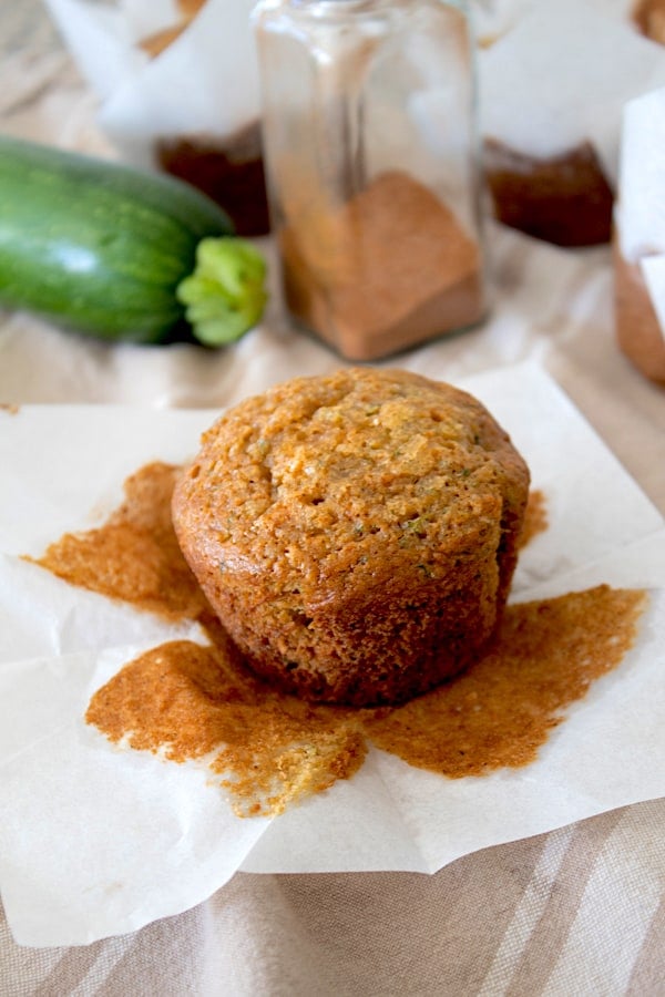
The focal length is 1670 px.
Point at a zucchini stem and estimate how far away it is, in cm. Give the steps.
Pixel: (224, 290)
Edge pixels: (212, 346), (235, 238)
Span in pixels = √((235 − 212)² + (346 − 238)²) = 110 px
Real span ≈ 3.0 cm
Distance from the camera = focal length × real span ÷ span in pixels = 1670 × 3.0 ÷ 110 = 45.5 cm
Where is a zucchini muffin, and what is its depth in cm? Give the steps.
Pixel: (356, 531)
Edge pixels: (176, 531), (519, 534)
Span in pixels = √((519 − 176)² + (534 − 531)²) = 343 px
Real span ≈ 6.4 cm
Distance from the camera = focal length × real span ÷ span in pixels = 1670 × 6.4 ÷ 343 = 31.2 cm
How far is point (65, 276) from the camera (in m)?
0.448
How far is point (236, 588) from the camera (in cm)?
31.4
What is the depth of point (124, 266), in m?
0.442
